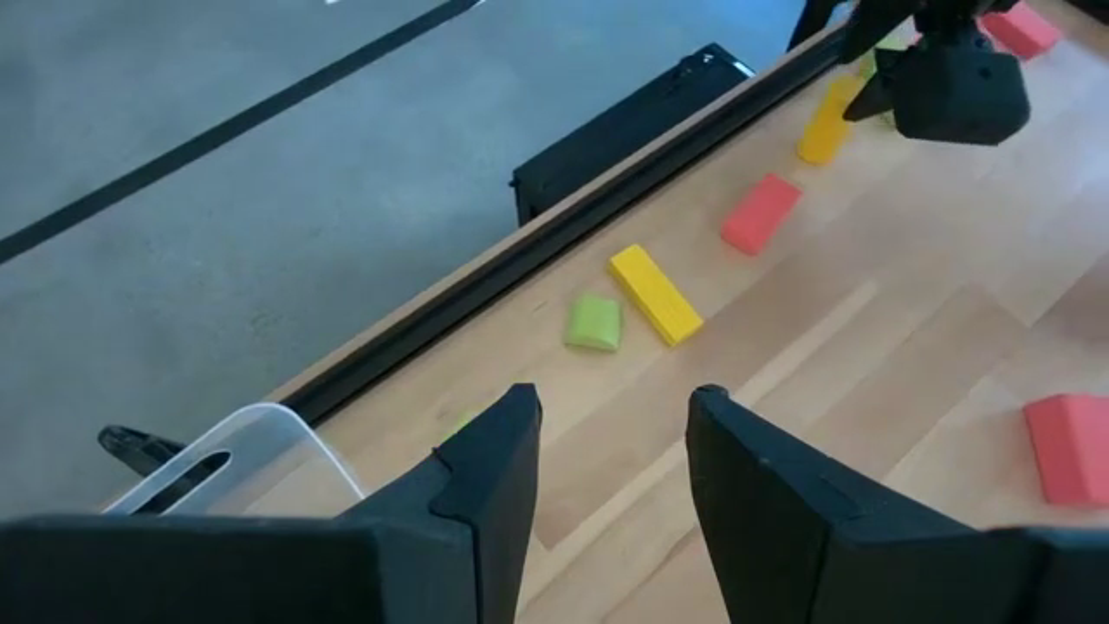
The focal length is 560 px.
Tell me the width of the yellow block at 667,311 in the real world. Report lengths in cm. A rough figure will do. 3 centimetres.
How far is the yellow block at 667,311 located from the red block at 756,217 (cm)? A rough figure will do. 10 centimetres.
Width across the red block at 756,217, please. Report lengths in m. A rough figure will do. 0.03 metres.
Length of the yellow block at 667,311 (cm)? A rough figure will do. 7 centimetres.
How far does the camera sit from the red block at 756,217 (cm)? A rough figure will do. 40 centimetres.
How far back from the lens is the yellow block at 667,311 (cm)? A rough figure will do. 37 centimetres.
